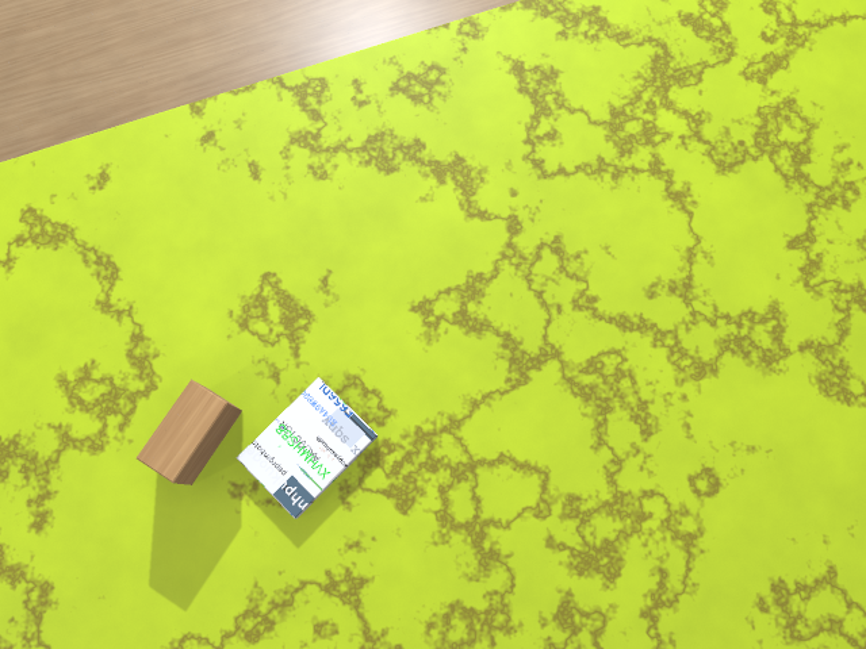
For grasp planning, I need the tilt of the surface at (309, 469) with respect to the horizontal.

0°.

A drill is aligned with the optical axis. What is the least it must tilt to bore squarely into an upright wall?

77°.

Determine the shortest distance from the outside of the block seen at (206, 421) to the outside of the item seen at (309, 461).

0.019 m.

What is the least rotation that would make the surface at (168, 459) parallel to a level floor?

0°.

